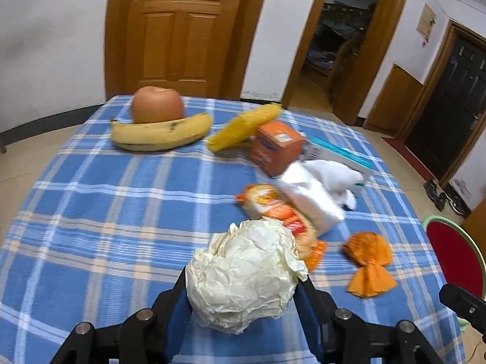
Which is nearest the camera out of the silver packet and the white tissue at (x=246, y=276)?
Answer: The white tissue.
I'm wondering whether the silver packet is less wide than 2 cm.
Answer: No.
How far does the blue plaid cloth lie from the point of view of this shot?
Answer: 17.4 cm.
